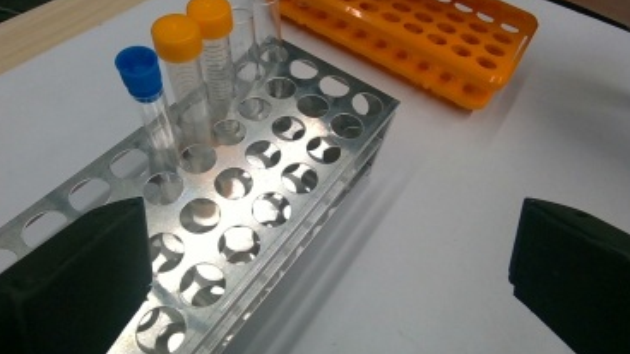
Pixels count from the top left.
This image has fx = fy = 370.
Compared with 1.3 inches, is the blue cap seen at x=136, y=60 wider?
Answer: no
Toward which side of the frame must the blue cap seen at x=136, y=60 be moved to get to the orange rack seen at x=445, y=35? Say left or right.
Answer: right
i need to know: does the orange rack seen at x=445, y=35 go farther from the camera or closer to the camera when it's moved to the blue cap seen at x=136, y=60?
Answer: closer
